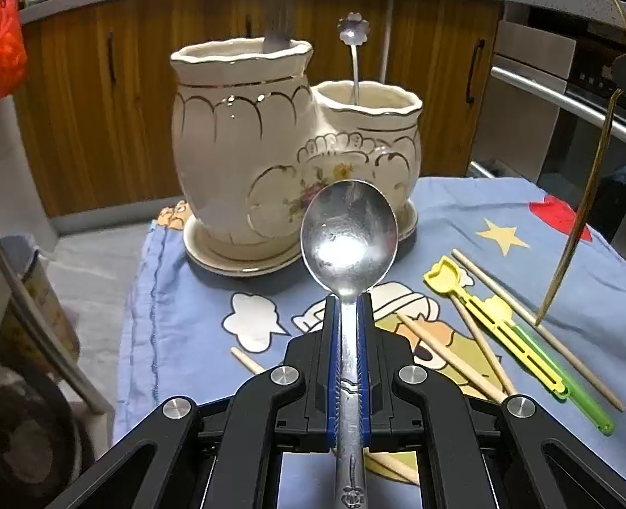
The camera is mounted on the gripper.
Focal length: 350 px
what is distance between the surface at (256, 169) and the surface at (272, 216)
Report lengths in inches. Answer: Close to 1.4 in.
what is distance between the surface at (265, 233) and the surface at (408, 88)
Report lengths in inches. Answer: Close to 33.8 in.
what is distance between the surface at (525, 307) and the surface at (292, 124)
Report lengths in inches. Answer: Close to 8.2 in.
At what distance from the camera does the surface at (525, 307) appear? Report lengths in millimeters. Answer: 226 mm from the camera.
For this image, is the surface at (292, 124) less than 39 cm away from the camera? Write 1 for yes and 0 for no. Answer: 1
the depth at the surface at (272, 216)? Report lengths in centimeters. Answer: Approximately 21.0 cm.
